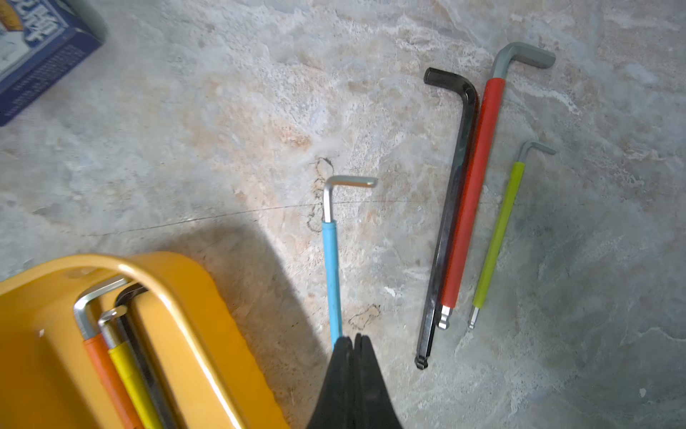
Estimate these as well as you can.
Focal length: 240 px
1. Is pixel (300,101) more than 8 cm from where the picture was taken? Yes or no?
Yes
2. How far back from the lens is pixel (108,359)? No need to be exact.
Approximately 17 cm
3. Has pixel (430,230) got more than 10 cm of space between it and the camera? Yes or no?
Yes
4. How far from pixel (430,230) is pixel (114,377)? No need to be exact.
Approximately 26 cm
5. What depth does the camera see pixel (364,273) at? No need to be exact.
Approximately 20 cm
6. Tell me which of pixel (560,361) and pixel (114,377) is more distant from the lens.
Pixel (560,361)
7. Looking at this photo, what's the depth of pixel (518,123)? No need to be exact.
Approximately 20 cm
